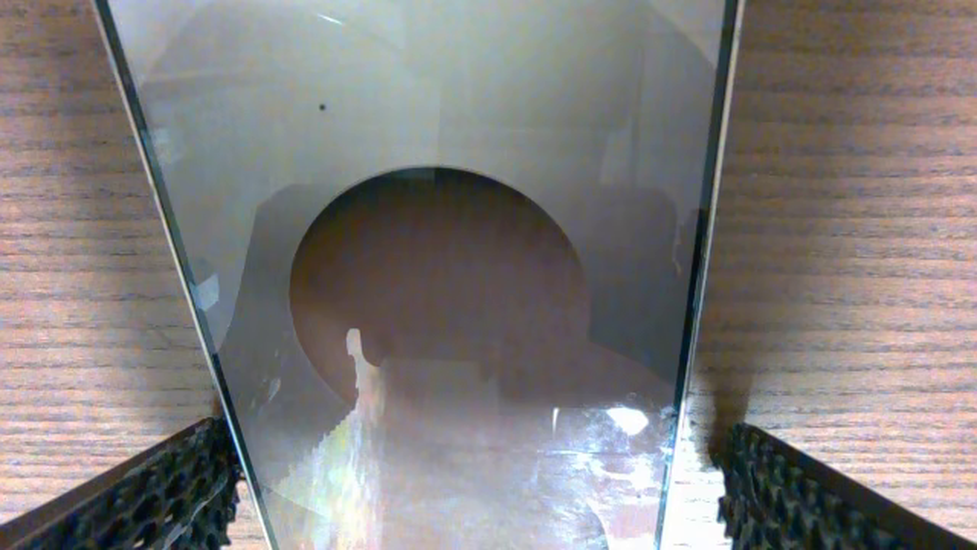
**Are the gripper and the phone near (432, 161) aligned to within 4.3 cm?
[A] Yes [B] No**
B

